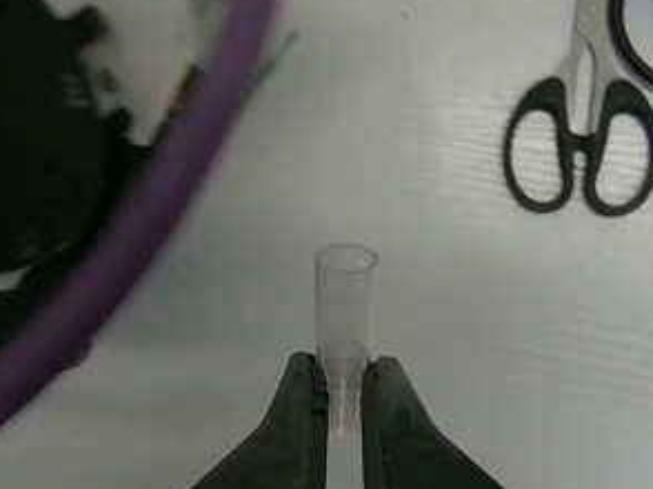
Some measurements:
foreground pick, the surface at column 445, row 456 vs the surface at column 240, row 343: The surface at column 445, row 456.
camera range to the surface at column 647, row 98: 0.321 m.
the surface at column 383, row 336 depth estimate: 0.344 m.
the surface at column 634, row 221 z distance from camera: 0.326 m.
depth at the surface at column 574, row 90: 0.327 m.
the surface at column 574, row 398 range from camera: 0.332 m.
